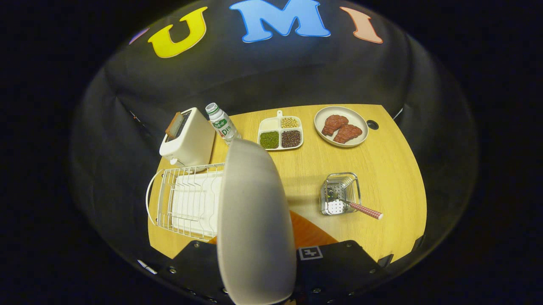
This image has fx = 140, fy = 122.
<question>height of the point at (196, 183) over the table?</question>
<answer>Measured up from the table, the point at (196, 183) is at 0.7 in.</answer>
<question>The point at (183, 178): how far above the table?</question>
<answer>The point at (183, 178) is 0.8 in above the table.</answer>
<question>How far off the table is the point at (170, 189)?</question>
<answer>The point at (170, 189) is 1.1 in above the table.</answer>
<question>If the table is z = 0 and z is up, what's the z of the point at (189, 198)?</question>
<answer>Measured up from the table, the point at (189, 198) is at 0.6 in.</answer>
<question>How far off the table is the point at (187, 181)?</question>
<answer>Relative to the table, the height of the point at (187, 181) is 0.9 in.</answer>
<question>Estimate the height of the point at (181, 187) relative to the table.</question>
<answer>Measured up from the table, the point at (181, 187) is at 0.7 in.</answer>
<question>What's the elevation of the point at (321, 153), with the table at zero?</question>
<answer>Measured up from the table, the point at (321, 153) is at 0.0 in.</answer>
